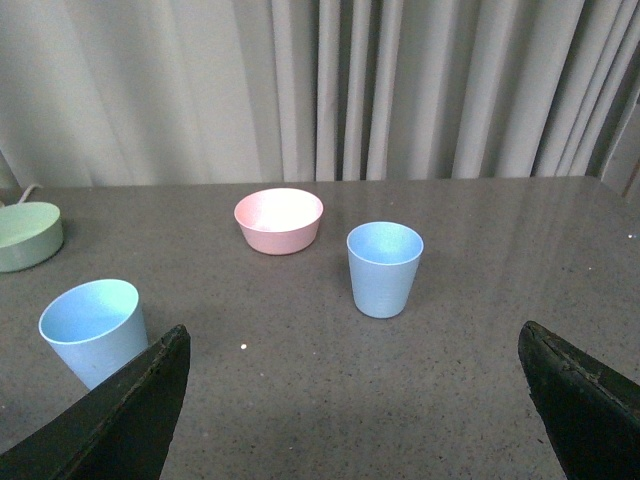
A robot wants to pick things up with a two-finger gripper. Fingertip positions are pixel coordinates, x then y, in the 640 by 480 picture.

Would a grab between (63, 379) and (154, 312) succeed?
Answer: Yes

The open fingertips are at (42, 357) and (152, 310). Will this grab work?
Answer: Yes

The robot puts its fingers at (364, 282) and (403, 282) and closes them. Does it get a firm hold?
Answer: No

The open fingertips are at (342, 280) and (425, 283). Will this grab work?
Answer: Yes

